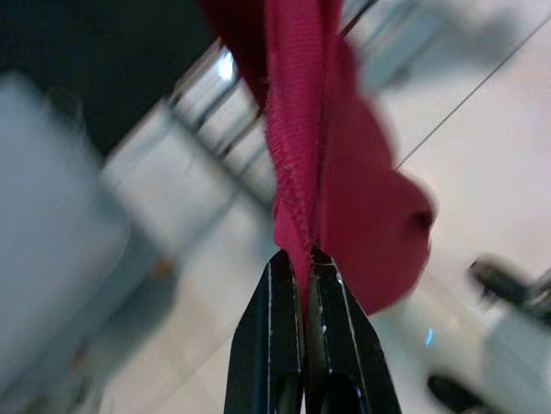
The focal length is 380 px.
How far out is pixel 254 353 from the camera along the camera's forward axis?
6.8 cm

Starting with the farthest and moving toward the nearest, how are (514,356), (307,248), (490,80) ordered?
1. (490,80)
2. (514,356)
3. (307,248)

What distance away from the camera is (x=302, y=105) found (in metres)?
0.09

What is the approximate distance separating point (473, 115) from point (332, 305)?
956 millimetres

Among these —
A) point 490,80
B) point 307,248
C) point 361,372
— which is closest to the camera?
point 361,372

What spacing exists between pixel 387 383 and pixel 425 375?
843 millimetres

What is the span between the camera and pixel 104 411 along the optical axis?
0.94 m

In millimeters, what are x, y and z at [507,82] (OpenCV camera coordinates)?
(547, -294, 883)

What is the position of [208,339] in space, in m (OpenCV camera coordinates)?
(-0.164, 0.325, 0.912)

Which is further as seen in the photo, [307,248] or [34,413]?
[34,413]

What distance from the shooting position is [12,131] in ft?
2.71

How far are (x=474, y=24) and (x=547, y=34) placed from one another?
16.0 centimetres

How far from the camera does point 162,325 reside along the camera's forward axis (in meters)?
0.95

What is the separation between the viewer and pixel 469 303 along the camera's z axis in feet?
2.59

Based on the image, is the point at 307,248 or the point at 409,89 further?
the point at 409,89

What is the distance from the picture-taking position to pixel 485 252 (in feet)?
2.63

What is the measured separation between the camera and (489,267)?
0.78 meters

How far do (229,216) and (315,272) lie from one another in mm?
883

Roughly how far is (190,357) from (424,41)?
0.99 meters

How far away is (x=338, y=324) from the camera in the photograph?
0.245ft

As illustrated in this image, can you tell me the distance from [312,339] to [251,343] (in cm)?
1.3

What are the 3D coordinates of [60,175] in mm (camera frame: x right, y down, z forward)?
(-442, -65, 763)
